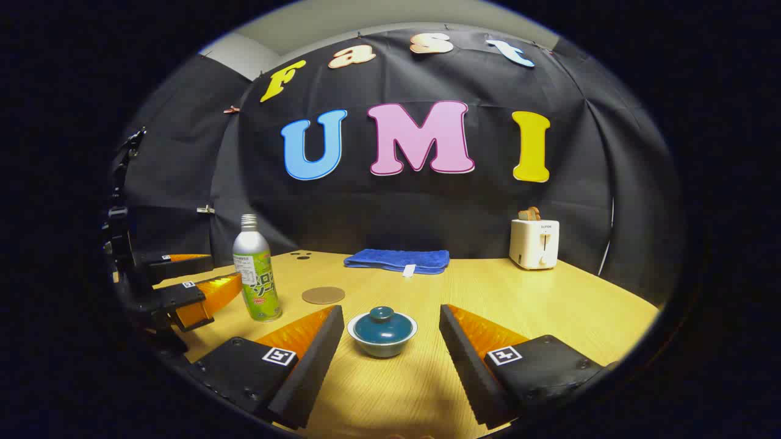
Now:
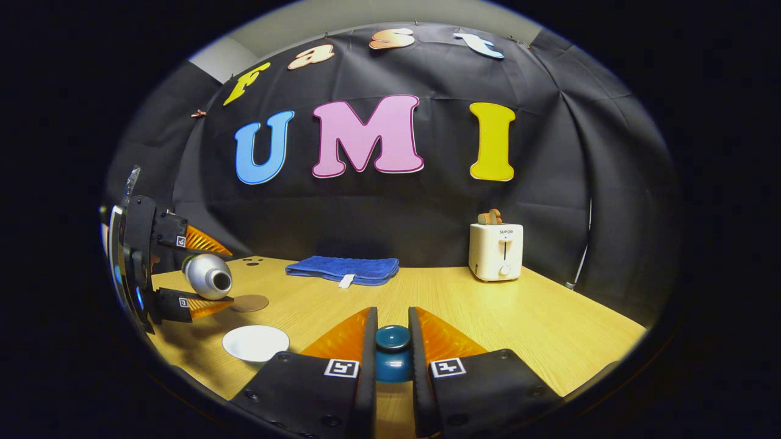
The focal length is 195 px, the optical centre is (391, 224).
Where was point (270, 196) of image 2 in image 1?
[322, 191]
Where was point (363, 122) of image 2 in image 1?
[419, 125]
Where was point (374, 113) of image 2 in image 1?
[428, 117]
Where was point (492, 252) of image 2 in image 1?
[534, 244]
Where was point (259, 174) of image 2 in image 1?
[312, 170]
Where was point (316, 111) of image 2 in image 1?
[370, 111]
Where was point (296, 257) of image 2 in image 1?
[347, 250]
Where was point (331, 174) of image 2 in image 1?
[389, 172]
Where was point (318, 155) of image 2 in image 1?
[375, 154]
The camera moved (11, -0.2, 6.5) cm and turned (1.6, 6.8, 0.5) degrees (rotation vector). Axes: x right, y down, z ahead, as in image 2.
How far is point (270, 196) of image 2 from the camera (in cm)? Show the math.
Same point in image 1: (322, 191)
Lens distortion: too large to triangulate
Depth by eye ~ 65.3 cm
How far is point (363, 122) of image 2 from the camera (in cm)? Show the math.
Same point in image 1: (419, 125)
Lens distortion: too large to triangulate
Depth by eye ~ 56.2 cm
